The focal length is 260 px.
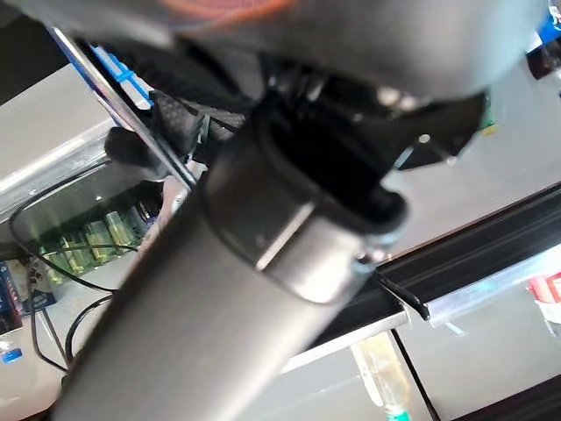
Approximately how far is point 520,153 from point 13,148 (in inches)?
47.03

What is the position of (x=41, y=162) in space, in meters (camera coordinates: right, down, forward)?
(-0.374, -0.092, 0.402)

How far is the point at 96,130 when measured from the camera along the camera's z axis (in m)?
0.39

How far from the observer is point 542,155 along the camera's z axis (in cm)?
56.7

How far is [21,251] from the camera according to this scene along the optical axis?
1.939ft

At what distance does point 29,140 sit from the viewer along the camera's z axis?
0.65 metres

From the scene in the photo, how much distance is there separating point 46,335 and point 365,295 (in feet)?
2.77

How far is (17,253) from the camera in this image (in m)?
0.59

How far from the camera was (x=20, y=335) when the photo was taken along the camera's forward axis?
71.0 centimetres

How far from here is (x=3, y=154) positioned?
2.145 ft

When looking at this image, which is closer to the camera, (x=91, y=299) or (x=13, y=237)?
(x=13, y=237)

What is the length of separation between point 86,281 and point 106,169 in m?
0.41

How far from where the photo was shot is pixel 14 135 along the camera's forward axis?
0.65 metres

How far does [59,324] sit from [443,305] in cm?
89.7

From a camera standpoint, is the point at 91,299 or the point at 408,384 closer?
the point at 408,384

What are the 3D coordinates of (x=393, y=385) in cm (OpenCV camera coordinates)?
(16.3, 24.7, 40.4)
